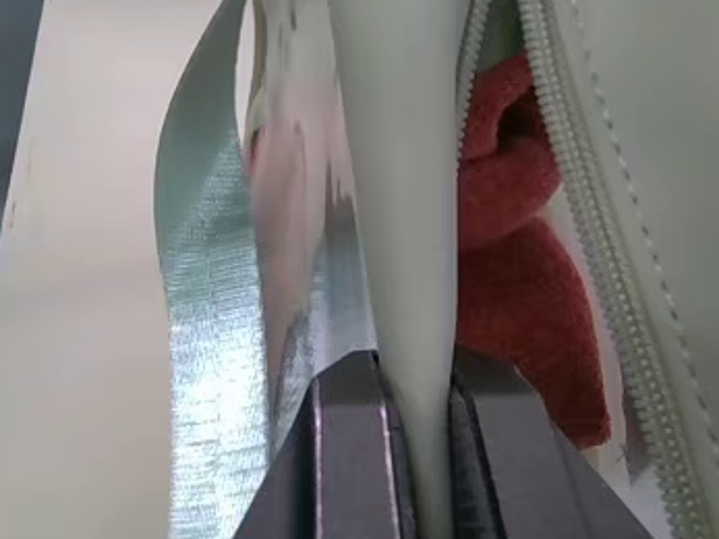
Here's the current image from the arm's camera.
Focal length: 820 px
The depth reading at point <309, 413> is 0.073 meters.
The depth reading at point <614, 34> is 0.103 meters.
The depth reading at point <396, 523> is 0.062 meters.
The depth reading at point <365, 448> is 0.068 meters.
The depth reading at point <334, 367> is 0.079 meters.
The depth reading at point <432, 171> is 0.082 meters.
